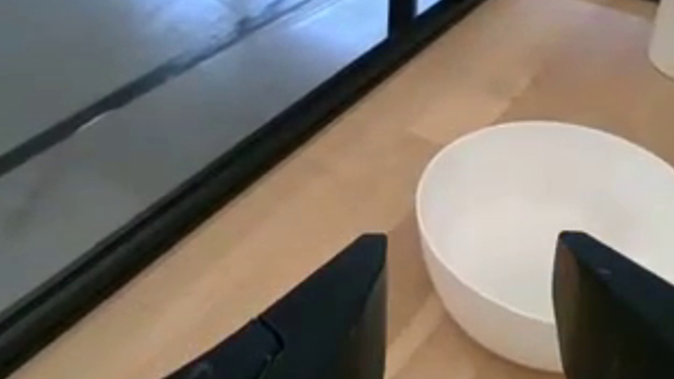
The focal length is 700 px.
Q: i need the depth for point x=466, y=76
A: 58.0 cm.
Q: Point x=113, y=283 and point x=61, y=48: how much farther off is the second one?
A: About 196.2 cm further away.
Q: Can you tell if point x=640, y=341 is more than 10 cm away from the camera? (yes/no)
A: no
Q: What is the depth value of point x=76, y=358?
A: Around 37.5 cm.
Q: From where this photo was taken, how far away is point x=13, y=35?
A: The camera is 244.0 cm from point x=13, y=35.
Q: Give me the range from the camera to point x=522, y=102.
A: About 55.1 cm.
